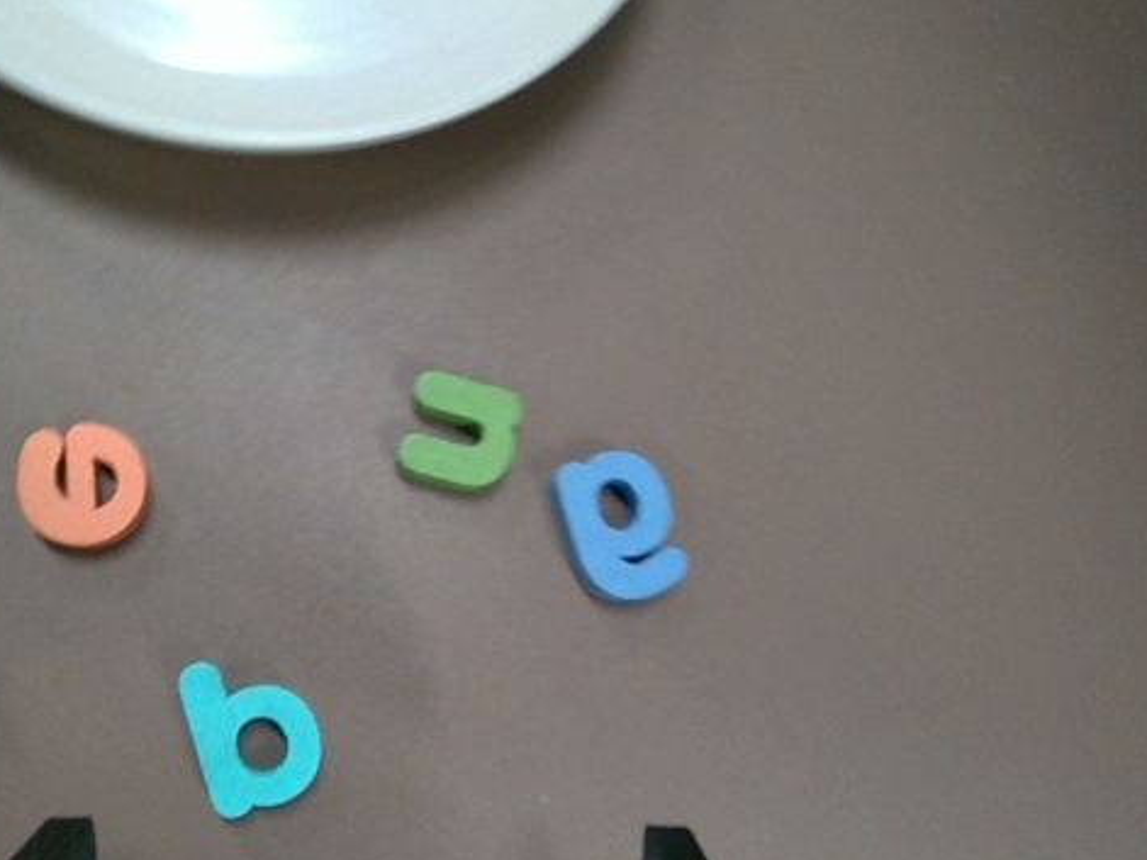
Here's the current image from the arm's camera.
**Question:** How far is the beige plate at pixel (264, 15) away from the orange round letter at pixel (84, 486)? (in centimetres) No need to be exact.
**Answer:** about 12 centimetres

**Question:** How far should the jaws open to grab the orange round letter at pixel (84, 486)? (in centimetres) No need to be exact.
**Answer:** about 3 centimetres

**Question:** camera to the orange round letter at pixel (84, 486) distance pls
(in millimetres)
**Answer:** about 194 millimetres

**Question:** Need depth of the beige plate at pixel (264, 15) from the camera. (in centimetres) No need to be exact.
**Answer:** about 22 centimetres

